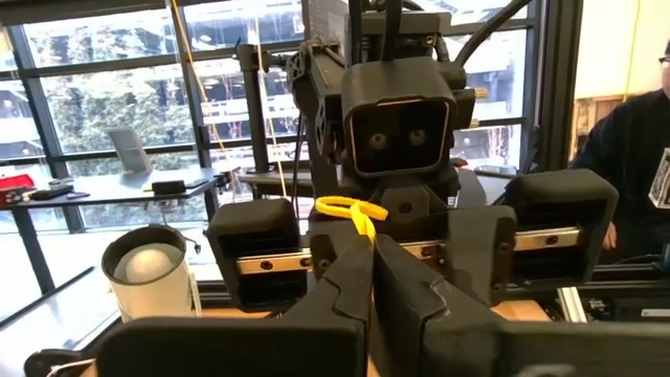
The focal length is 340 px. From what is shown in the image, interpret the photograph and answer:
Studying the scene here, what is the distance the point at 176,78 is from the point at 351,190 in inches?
137.79

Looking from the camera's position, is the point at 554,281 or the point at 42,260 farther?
the point at 42,260

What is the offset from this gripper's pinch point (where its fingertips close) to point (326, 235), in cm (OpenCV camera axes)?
(-1.5, 0.0, 4.0)

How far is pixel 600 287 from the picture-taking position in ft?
1.886

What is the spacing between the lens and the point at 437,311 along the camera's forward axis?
0.199 feet

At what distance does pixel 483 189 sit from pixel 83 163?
12.477 feet

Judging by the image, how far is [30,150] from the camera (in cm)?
330.6

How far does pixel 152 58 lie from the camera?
311.0cm

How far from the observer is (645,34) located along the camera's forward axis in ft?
8.073

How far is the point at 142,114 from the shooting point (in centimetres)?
324.1

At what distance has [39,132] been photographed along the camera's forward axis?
3277mm

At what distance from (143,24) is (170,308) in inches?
133.35

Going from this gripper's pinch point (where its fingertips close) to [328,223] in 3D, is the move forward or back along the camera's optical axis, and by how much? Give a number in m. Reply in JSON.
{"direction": "forward", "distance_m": 0.044}

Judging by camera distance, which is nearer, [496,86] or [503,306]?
[503,306]

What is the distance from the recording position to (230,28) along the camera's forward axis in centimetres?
303.4

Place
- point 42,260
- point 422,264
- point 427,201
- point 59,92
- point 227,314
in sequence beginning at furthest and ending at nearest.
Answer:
point 59,92
point 42,260
point 227,314
point 427,201
point 422,264

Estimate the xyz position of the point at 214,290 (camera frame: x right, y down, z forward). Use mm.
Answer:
(-253, 202, 690)

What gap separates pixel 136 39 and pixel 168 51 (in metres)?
0.299

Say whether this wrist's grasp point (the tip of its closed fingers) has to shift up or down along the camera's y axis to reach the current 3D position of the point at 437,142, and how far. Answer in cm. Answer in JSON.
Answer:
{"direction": "up", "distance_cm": 4.3}

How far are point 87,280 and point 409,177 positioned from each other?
324.1 cm

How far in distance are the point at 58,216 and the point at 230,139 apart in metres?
1.821

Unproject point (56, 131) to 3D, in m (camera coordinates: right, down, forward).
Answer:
(-2.763, -0.591, 3.281)

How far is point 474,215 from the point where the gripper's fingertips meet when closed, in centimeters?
6.3

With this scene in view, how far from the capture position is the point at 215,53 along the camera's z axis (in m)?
3.095

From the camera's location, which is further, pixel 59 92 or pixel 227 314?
pixel 59 92

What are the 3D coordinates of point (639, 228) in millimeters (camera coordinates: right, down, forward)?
(999, 123, 1111)

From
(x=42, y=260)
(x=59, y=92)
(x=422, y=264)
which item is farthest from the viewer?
(x=59, y=92)
